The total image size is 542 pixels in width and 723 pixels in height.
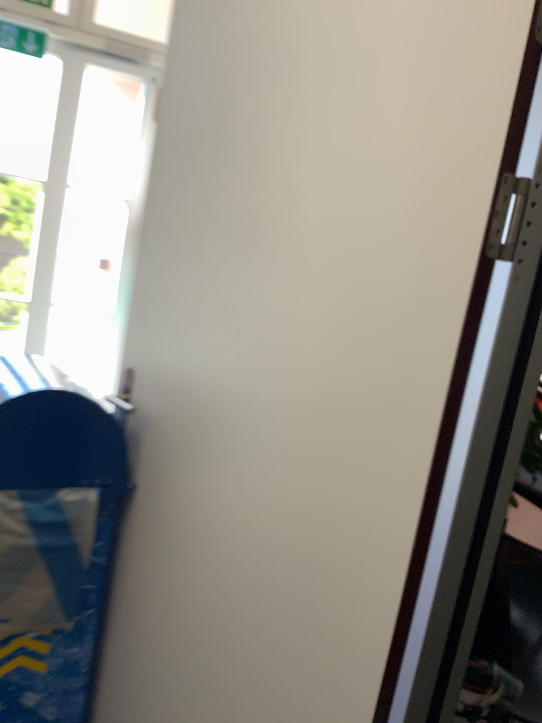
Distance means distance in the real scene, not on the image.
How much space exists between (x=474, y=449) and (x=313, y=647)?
0.44m

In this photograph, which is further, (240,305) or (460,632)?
(240,305)

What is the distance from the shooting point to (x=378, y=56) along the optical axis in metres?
1.00

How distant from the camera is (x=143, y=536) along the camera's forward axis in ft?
4.76

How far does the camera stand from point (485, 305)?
2.99 feet

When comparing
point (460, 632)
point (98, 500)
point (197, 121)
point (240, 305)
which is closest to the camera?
point (460, 632)

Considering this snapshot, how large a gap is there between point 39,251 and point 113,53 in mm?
1341

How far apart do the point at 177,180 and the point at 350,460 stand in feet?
2.56

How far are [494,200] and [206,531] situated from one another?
2.76 ft

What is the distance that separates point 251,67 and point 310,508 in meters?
0.87

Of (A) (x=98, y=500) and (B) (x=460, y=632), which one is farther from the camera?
(A) (x=98, y=500)

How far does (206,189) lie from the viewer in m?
1.32

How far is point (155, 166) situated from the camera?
4.86 feet

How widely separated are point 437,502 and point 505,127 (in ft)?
1.84

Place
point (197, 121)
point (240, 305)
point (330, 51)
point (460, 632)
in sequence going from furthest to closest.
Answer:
point (197, 121) > point (240, 305) > point (330, 51) > point (460, 632)

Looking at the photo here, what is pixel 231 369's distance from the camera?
4.05 feet

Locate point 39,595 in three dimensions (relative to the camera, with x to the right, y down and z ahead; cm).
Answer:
(-54, 55, 142)

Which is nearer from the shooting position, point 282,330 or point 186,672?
point 282,330

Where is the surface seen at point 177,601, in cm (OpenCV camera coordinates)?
(-21, 53, 134)

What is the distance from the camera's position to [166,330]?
4.62 feet

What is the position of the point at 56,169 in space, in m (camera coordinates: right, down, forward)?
(-1.39, -1.22, 3.94)

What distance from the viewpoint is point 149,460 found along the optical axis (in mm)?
1445

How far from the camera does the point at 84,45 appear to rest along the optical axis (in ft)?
12.5
